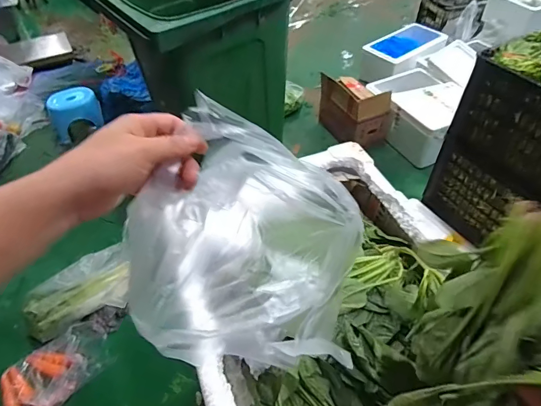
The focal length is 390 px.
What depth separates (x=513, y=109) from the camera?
102.7 centimetres

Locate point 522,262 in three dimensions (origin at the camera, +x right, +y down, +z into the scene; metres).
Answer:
(0.227, 0.053, 0.354)

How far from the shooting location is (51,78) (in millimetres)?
2447

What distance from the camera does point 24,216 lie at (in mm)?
257

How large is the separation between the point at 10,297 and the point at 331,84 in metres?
1.819

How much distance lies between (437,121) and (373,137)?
1.103 ft

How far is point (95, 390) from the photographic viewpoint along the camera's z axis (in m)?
1.367

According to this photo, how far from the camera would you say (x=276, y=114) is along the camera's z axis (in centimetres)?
168.9

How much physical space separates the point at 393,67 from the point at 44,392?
7.785 ft

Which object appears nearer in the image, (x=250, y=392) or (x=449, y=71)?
(x=250, y=392)

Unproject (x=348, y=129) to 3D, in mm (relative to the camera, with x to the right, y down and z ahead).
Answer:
(415, -388, 2069)

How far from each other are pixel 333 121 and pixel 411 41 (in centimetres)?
89.4

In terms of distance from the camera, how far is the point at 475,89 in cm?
109.6

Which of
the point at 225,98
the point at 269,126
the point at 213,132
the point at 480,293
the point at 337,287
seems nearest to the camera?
the point at 213,132

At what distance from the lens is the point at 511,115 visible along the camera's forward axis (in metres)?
1.037

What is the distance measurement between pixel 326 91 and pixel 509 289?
6.298 feet

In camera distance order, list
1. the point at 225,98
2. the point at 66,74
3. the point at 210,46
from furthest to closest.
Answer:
the point at 66,74
the point at 225,98
the point at 210,46

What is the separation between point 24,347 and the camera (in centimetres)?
145.4

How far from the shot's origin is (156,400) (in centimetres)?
132.7

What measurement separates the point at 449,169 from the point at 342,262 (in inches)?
38.25

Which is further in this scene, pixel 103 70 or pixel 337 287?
pixel 103 70

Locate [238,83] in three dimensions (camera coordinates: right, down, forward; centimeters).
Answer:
(-12.1, -44.9, 145.8)

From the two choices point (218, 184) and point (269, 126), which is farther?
point (269, 126)
